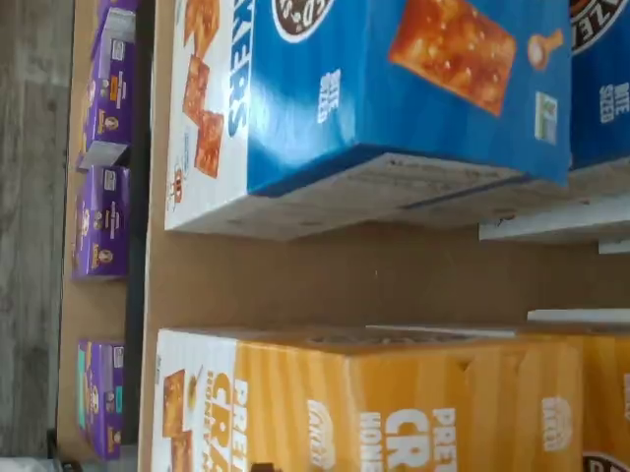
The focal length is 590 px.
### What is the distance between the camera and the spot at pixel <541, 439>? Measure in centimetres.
14.8 centimetres

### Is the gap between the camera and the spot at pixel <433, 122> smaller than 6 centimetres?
no

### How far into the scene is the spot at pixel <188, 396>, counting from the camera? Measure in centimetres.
25.0 centimetres

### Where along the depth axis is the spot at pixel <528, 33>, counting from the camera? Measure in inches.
6.4 inches

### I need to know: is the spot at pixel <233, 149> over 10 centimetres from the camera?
yes

